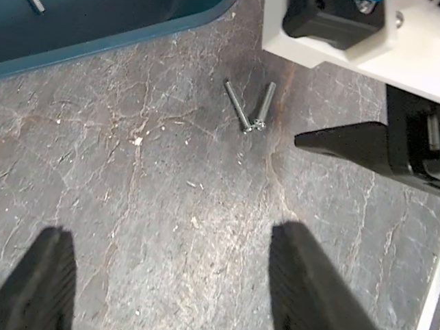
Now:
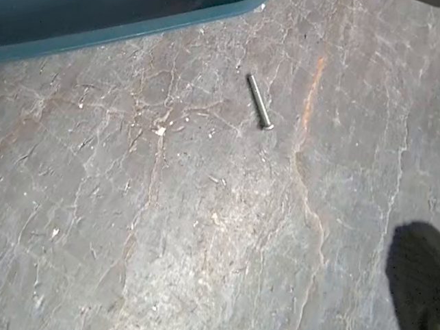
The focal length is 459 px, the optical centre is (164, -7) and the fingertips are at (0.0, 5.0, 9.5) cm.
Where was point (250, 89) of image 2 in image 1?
[226, 95]
